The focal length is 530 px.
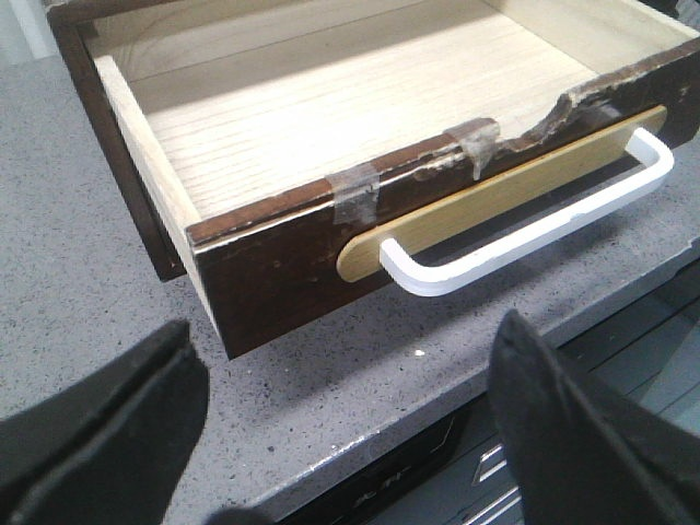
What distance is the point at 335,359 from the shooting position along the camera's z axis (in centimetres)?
35.9

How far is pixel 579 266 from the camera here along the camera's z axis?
0.41m

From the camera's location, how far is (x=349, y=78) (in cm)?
37.9

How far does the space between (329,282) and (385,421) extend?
0.14 m

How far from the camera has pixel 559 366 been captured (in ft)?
0.29

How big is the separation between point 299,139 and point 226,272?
15.2 centimetres

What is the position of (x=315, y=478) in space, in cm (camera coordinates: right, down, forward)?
(-2.1, 14.2, 32.0)

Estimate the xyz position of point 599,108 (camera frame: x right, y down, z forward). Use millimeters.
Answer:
(118, -61, 256)

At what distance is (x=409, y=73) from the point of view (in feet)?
1.25

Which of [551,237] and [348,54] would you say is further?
[348,54]

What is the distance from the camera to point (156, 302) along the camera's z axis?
39.8cm

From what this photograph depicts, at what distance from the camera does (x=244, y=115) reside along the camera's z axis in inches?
13.89

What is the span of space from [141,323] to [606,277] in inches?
13.38

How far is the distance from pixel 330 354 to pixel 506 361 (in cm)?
26.8

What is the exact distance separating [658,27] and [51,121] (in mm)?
561

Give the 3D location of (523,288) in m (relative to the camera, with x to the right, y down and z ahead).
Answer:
(0.126, 0.037, 0.394)

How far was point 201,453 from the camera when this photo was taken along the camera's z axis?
1.046 feet

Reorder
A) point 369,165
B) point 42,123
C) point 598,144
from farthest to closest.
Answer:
point 42,123 → point 598,144 → point 369,165

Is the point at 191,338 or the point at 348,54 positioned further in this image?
the point at 348,54

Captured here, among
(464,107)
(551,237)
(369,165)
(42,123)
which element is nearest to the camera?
(369,165)

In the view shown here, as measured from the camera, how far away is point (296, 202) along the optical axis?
200 millimetres

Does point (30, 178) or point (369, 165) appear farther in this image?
point (30, 178)

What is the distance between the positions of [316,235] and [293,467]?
0.552ft
